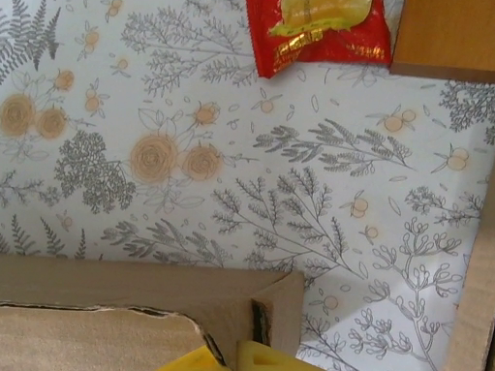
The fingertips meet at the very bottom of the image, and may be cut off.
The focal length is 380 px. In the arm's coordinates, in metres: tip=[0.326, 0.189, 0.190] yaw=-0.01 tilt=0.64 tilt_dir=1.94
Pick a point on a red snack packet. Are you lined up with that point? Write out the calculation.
Red snack packet: pixel (319, 18)
Where the gripper would land, going straight down: (298, 305)
Error right in the image ≈ 0.025 m
Error up in the image ≈ 0.192 m
Image right, in the arm's axes = (cos(yaw), sin(yaw)) = (cos(-0.01), sin(-0.01)) = (1.000, -0.010)
Image up, in the arm's axes = (-sin(yaw), cos(yaw)) = (0.010, 1.000)
Move = error right * image right + error up * image up = 0.025 * (1.000, -0.010) + 0.192 * (0.010, 1.000) = (0.027, 0.192) m
Target = tip + move = (0.326, 0.189) + (0.027, 0.192) = (0.353, 0.381) m
Length of the move = sqrt(0.027^2 + 0.192^2) = 0.194 m
Lined up (within 0.02 m)? 0.194 >= 0.02, so no
